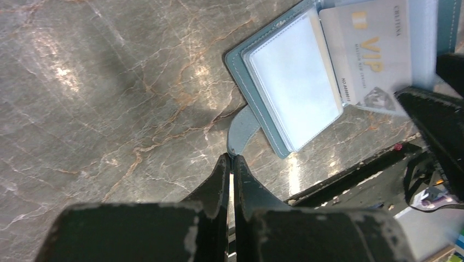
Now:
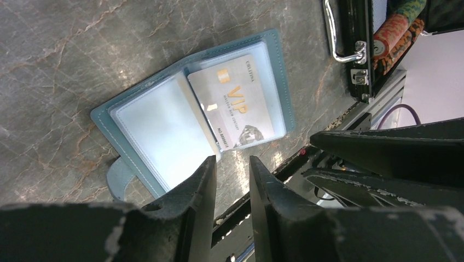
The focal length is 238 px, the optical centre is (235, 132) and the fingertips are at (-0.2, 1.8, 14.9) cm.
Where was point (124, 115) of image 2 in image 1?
[257, 59]
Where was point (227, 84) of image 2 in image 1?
[363, 32]
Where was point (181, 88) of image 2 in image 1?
[313, 28]
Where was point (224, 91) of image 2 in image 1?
[356, 39]
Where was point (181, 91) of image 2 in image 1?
[312, 32]
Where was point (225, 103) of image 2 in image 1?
[355, 54]
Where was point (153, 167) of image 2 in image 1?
[278, 119]
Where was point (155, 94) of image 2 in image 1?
[287, 34]
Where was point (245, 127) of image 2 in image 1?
[375, 89]
